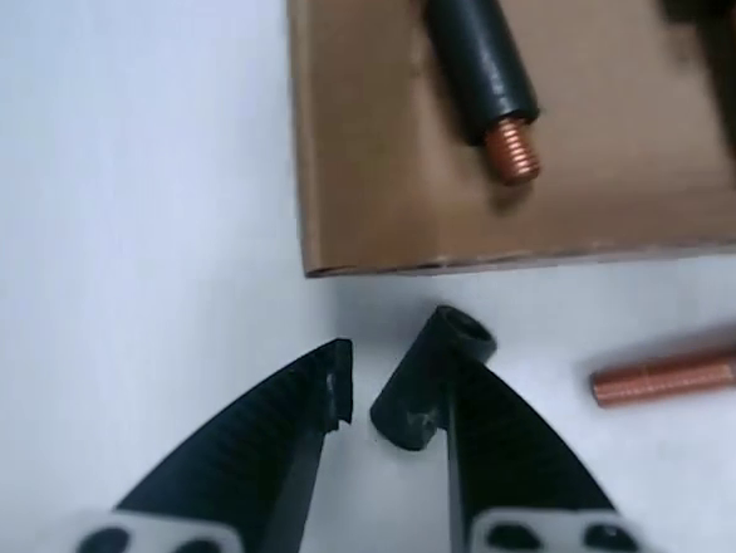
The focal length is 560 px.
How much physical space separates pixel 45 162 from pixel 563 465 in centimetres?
25.6

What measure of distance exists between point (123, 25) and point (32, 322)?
0.457 feet

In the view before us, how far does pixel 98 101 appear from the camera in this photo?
0.237 meters

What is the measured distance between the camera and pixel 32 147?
265 mm

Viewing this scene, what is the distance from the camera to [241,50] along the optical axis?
0.193 meters

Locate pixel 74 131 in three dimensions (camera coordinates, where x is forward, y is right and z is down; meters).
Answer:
(0.246, -0.124, -0.061)

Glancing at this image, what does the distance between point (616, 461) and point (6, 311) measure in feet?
0.908

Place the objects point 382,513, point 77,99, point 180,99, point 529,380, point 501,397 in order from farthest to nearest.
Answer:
1. point 77,99
2. point 180,99
3. point 382,513
4. point 529,380
5. point 501,397

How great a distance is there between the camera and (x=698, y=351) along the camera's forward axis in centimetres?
11.7

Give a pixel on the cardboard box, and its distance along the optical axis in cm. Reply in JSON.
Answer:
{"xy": [353, 130], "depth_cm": 12.0}

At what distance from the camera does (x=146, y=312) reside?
0.223m

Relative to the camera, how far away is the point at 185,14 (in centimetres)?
20.7

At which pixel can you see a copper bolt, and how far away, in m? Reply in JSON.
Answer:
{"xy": [678, 373], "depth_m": 0.115}

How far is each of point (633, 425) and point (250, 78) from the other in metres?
0.155

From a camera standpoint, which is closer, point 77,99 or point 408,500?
point 408,500

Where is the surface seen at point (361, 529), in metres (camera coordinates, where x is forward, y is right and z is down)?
(0.171, -0.002, 0.076)

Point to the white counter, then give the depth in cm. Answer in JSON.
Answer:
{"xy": [127, 205], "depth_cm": 22.8}

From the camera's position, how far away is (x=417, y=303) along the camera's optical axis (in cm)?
15.9

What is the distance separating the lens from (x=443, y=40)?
13.1 cm

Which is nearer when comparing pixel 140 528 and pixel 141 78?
pixel 140 528
